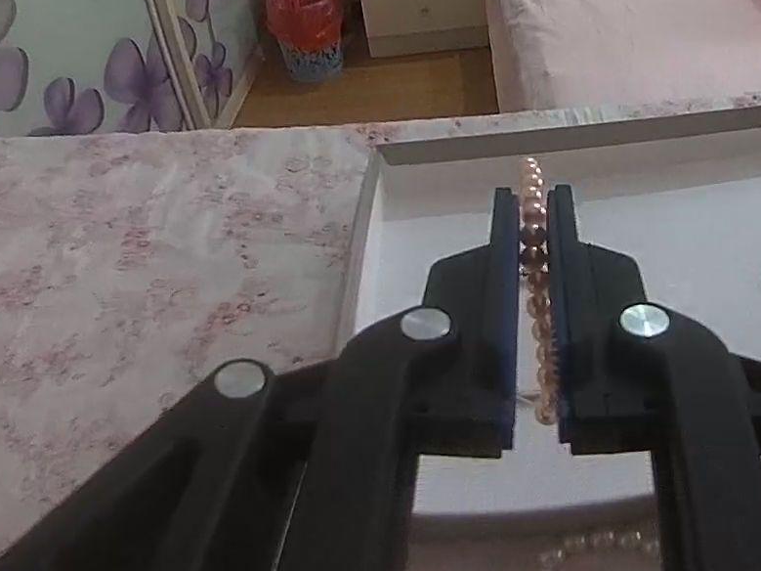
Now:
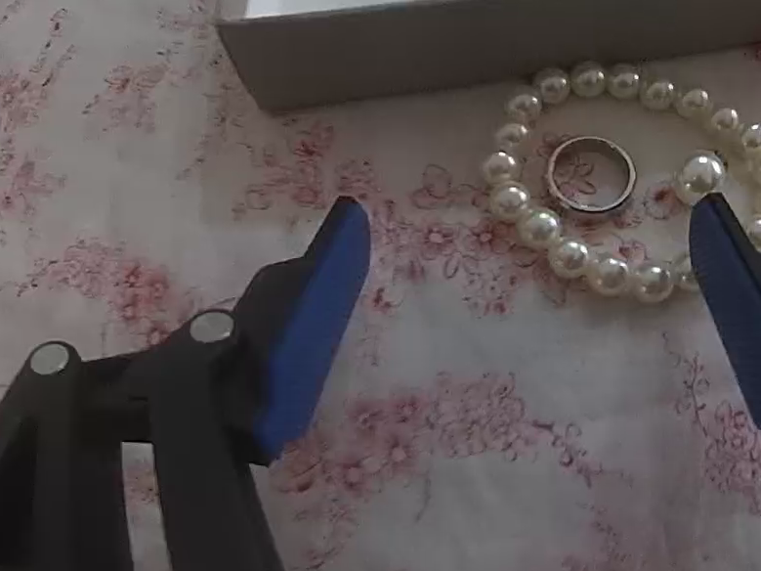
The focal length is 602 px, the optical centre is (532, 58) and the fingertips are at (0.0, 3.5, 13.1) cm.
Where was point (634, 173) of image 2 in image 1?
out of view
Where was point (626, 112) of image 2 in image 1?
[629, 557]
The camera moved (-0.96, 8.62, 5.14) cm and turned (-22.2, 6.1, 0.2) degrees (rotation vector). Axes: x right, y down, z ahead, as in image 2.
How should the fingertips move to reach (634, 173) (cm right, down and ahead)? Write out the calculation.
In image 1: out of view, so can't triangulate
Estimated depth ≈ 14.0 cm
Right of the camera = (x - centre x) · depth / focal length = (634 - 532) · 14.0 / 602 = 2.4 cm
Down from the camera = (y - centre y) · depth / focal length = (173 - 58) · 14.0 / 602 = 2.7 cm
Offset = (right, down, depth) - fingertips = (2.4, 2.7, 14.0) - (0.0, 3.5, 13.1) = (2.4, -0.8, 0.9) cm
Would closing now pinch that exact spot? maybe
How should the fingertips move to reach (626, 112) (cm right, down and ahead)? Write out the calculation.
In image 1: (629, 557)
Lens distortion: too large to triangulate
Estimated depth ≈ 15.4 cm
Right of the camera = (x - centre x) · depth / focal length = (626 - 532) · 15.4 / 602 = 2.4 cm
Down from the camera = (y - centre y) · depth / focal length = (112 - 58) · 15.4 / 602 = 1.4 cm
Offset = (right, down, depth) - fingertips = (2.4, 1.4, 15.4) - (0.0, 3.5, 13.1) = (2.4, -2.1, 2.3) cm
Would closing now pinch that exact spot? no
